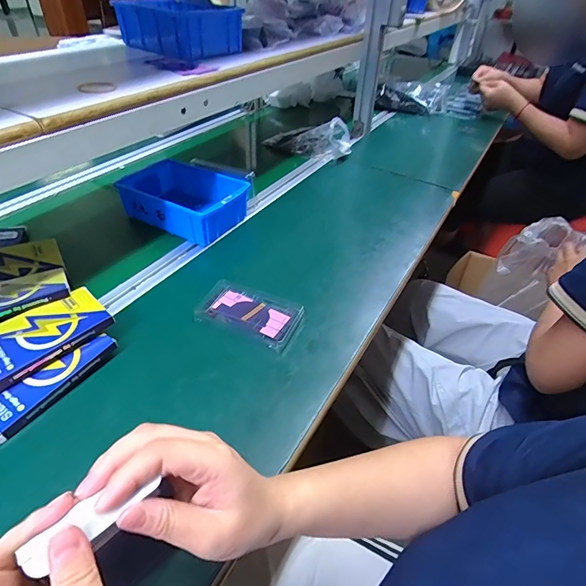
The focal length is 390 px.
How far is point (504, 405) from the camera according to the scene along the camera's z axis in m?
0.61

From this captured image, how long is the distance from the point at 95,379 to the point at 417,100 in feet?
3.92

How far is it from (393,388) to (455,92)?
43.09 inches

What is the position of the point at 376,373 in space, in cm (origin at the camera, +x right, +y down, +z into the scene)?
(15.8, 15.3, 74.2)

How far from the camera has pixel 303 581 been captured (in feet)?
1.38

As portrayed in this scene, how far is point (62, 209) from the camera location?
0.74 m

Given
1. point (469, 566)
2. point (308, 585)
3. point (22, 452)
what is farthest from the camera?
point (308, 585)

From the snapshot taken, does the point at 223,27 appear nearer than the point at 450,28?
Yes

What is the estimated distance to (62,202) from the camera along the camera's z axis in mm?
749

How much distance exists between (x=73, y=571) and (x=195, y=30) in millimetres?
691

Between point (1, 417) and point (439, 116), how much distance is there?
1328 mm

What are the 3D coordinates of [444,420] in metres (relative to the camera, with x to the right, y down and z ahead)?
(0.255, 0.215, 0.657)

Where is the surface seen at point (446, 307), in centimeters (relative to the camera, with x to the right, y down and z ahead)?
(33.7, 3.3, 85.6)

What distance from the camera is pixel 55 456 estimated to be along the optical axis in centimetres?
37.5

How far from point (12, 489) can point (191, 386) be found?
0.583ft

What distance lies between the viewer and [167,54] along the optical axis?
2.111ft

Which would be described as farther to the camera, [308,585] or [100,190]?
[100,190]

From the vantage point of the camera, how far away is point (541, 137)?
122.1 centimetres

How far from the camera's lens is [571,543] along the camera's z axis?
20.0cm

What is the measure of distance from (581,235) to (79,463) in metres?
1.17

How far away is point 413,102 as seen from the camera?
120.5 centimetres

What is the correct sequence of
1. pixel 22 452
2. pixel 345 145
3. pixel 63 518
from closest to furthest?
pixel 63 518 < pixel 22 452 < pixel 345 145

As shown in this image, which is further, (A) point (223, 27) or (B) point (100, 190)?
(B) point (100, 190)
